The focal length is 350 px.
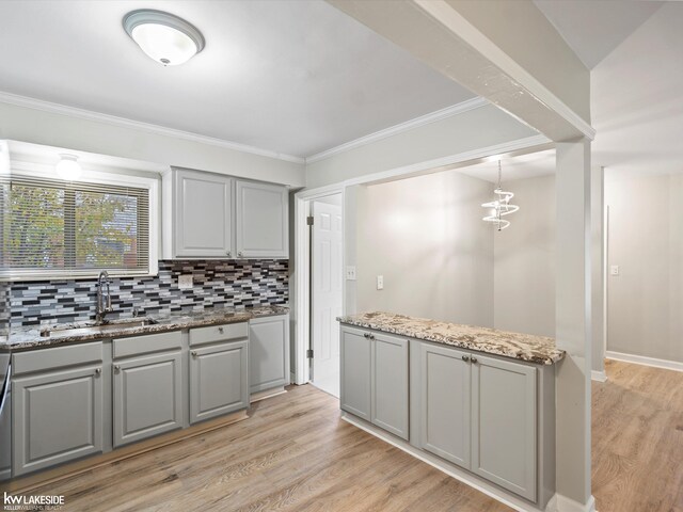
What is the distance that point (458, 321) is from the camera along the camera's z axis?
14.2 feet

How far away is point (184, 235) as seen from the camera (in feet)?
9.79

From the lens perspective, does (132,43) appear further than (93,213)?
No

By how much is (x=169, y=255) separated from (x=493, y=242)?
423 cm

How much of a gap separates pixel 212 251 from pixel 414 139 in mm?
1970

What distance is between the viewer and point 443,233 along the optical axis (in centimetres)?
414

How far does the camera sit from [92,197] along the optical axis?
2.83 m

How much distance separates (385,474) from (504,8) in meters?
2.52

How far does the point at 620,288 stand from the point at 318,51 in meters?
5.02

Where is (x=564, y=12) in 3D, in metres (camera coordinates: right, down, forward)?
(0.94, -1.03, 1.48)

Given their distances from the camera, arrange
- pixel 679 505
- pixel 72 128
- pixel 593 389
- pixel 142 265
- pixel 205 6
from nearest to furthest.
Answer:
pixel 205 6 < pixel 679 505 < pixel 72 128 < pixel 142 265 < pixel 593 389

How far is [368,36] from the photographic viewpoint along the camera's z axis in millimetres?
1660

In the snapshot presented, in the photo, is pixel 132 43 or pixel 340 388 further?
pixel 340 388

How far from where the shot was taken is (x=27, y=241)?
2527 millimetres

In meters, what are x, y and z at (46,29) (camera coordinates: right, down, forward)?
(-1.35, -1.04, 1.61)

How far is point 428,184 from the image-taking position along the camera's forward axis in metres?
3.94

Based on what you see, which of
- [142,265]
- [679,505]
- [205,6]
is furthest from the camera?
[142,265]

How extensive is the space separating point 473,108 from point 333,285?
2.45 meters

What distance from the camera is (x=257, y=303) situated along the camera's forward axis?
377 cm

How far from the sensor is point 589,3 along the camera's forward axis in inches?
56.2

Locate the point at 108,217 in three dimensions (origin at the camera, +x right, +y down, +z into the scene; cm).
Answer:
(-193, -32, 290)

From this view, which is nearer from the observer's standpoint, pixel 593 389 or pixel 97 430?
pixel 97 430

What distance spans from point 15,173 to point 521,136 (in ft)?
11.3
